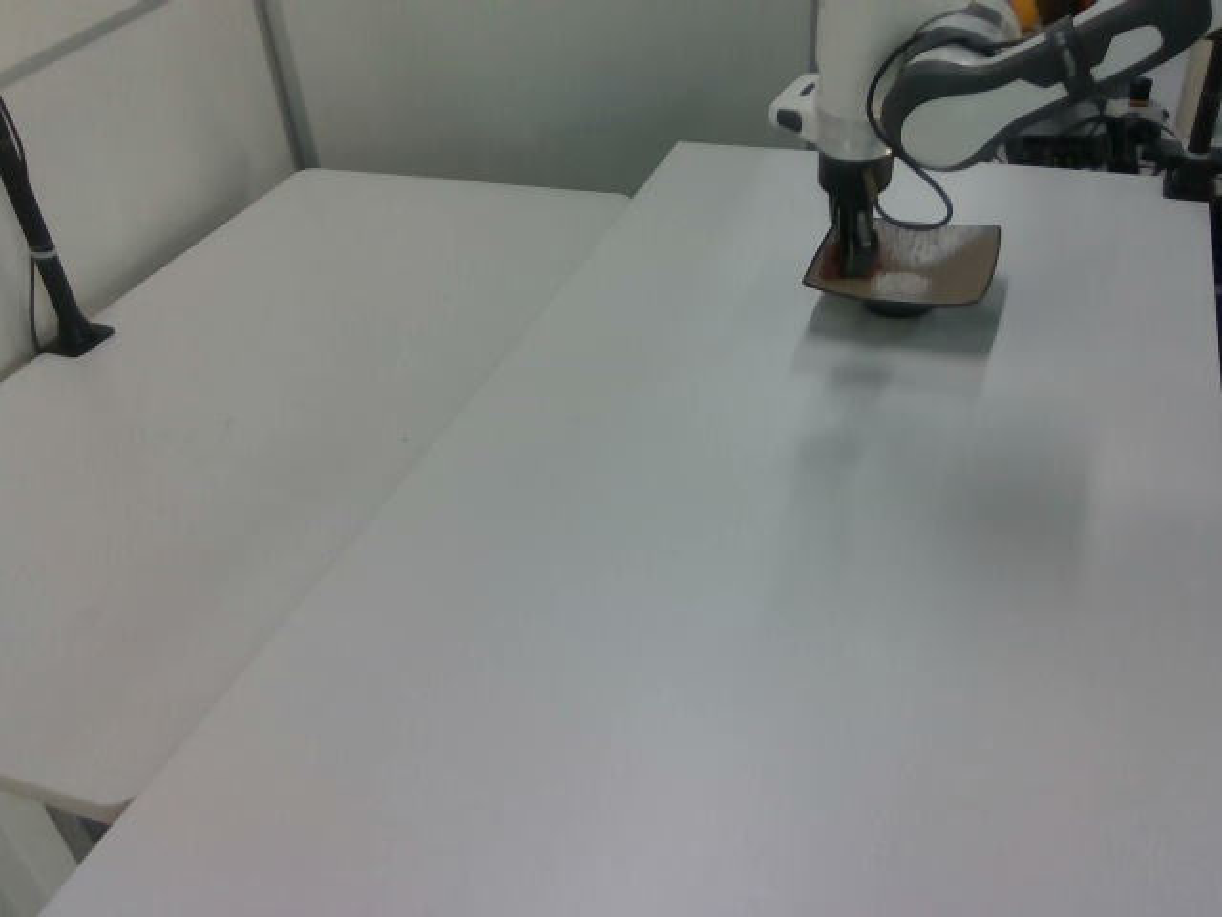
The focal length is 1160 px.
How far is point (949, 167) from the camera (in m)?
1.00
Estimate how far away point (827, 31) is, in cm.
104.2
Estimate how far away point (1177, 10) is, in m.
0.87
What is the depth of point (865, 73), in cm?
105.0
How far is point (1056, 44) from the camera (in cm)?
91.0
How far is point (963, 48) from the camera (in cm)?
98.0
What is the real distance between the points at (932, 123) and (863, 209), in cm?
21.6
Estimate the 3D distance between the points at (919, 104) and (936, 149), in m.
0.04
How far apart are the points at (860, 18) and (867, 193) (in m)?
0.20
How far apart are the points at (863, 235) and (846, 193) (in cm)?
4.8
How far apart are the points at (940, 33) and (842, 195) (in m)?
0.21
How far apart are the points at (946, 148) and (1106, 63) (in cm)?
13.5
